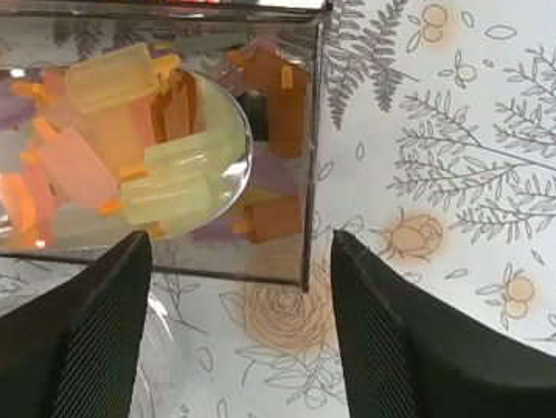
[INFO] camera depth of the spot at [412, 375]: 8cm
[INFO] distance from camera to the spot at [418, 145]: 23cm
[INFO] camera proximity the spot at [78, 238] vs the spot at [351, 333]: The spot at [351, 333]
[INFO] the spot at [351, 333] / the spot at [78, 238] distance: 11cm
